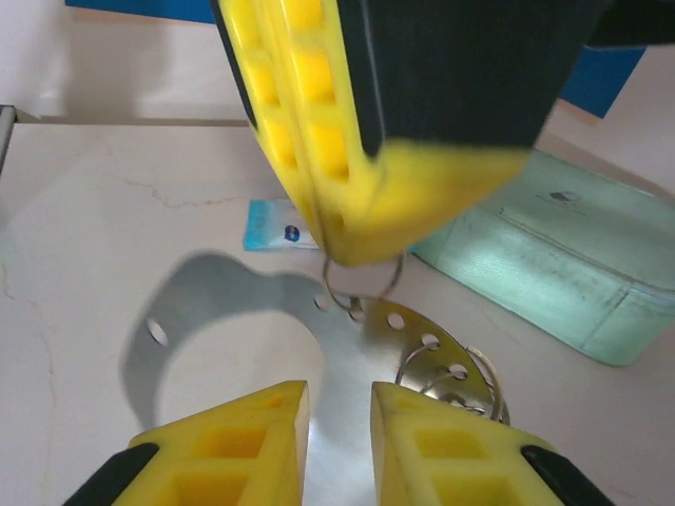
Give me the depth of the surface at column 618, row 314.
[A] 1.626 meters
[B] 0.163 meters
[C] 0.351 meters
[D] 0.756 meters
[C] 0.351 meters
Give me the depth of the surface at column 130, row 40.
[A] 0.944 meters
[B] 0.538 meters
[B] 0.538 meters
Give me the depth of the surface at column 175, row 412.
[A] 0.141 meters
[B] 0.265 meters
[B] 0.265 meters
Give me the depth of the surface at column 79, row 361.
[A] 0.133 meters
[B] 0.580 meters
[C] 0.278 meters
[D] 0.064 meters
[C] 0.278 meters
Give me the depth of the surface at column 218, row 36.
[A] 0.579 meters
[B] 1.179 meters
[A] 0.579 meters
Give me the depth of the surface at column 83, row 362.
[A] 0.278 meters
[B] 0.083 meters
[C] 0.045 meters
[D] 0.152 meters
[A] 0.278 meters
